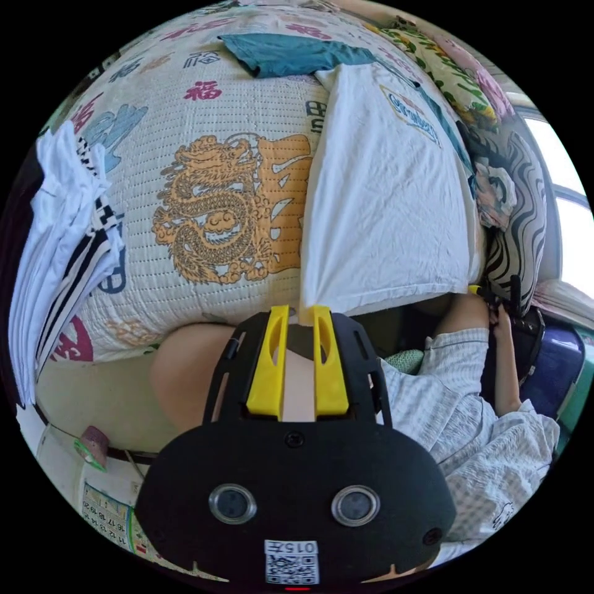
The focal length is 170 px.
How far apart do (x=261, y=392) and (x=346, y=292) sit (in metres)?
0.18

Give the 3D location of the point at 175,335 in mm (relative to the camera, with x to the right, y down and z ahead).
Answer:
(-143, 37, 167)

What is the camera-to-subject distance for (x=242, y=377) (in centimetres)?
7.1

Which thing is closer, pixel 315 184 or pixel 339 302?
pixel 315 184

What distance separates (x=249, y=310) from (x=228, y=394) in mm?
133

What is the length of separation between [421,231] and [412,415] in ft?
1.00

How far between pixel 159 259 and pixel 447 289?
0.56 metres

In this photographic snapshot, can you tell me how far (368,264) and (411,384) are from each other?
22.8 centimetres

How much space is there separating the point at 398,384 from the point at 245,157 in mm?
390

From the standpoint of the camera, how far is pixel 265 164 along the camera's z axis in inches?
5.75

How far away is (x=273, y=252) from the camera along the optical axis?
173mm

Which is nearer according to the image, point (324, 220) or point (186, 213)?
point (186, 213)

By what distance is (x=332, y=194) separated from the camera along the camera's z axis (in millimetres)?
173

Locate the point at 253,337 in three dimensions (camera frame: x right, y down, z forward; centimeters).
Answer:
(-2.6, 1.9, 9.2)

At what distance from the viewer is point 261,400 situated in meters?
0.06

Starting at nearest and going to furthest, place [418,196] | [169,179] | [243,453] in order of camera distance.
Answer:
[243,453] < [169,179] < [418,196]

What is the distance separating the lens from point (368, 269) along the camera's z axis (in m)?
0.23

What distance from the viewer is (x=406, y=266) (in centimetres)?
25.3

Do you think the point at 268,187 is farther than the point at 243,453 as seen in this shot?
Yes

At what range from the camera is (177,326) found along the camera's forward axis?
0.564 feet

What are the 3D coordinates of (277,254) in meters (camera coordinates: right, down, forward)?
(-0.024, -0.050, 0.175)

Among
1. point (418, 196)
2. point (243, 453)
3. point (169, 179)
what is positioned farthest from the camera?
point (418, 196)

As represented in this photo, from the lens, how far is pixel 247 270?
0.17 meters
